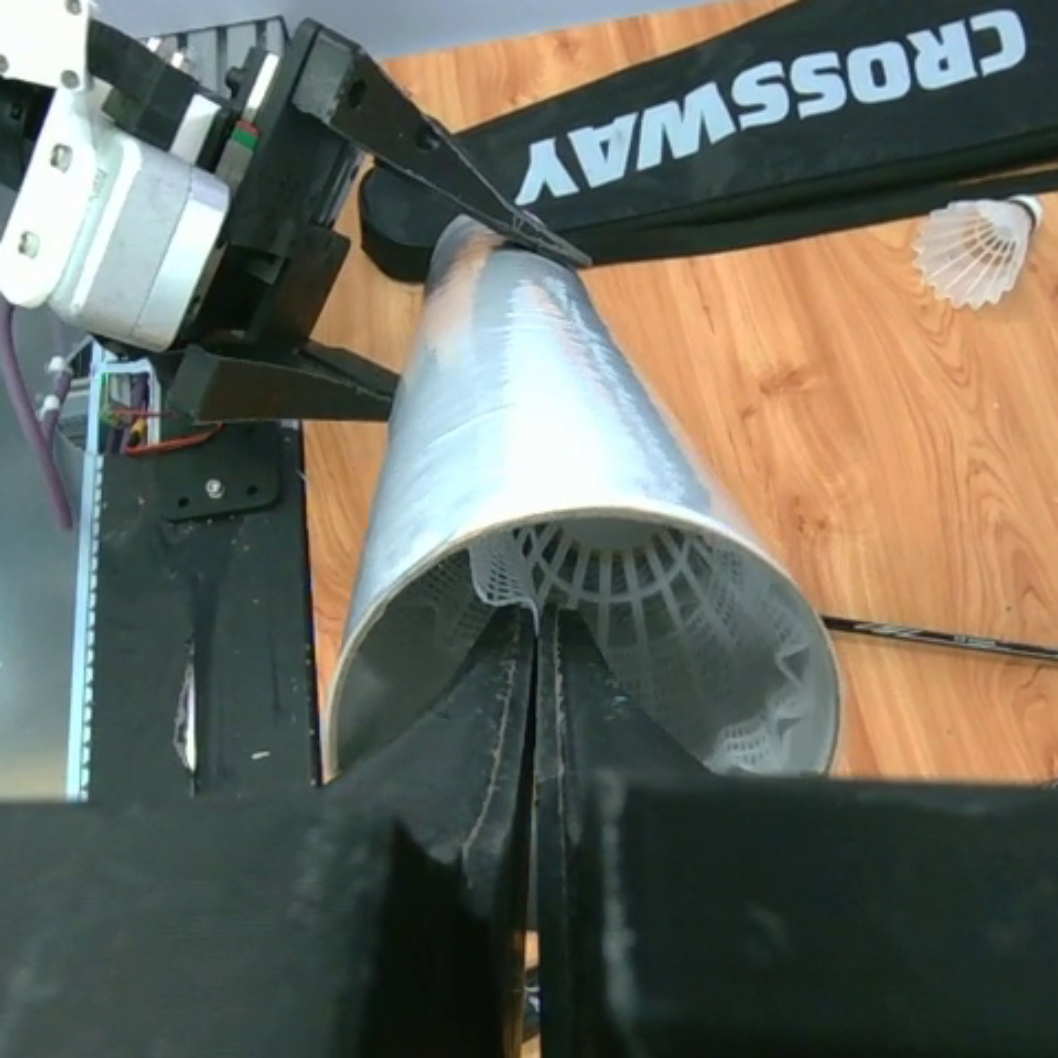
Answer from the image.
The direction the racket bag at (858, 111) must move sideways to be horizontally centred in the image is left.
The position of the shuttlecock at (975, 232), relative to the racket bag at (858, 111) in the camera's left/right, up/down and forward/back directions, is 5.5 centimeters right, 9.5 centimeters down and 4.8 centimeters back.
